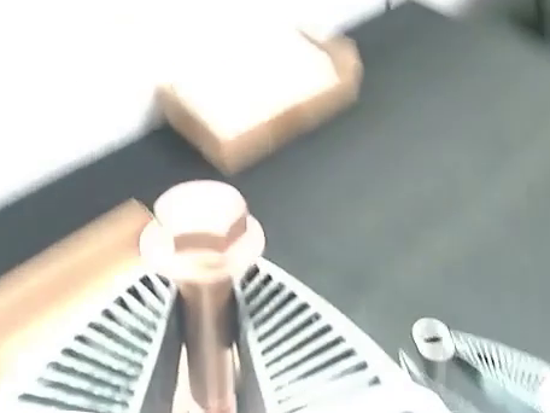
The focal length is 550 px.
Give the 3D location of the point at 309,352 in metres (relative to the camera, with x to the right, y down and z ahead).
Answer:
(0.006, 0.024, 0.094)

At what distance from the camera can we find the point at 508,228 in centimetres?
56.6

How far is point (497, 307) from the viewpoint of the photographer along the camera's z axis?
1.652ft

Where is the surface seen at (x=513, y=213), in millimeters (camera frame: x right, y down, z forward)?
(246, 6, 580)

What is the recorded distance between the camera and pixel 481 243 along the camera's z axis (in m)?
0.551

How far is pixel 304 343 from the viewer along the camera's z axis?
0.315ft

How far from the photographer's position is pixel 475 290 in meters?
0.514

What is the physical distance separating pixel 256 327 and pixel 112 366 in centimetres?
2.6

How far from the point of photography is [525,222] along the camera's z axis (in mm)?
573

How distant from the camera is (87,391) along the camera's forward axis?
0.280 ft

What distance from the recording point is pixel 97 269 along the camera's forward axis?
1.735 ft

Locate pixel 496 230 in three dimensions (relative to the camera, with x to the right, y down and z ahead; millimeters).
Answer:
(222, 23, 563)

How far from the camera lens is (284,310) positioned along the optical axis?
0.338 ft
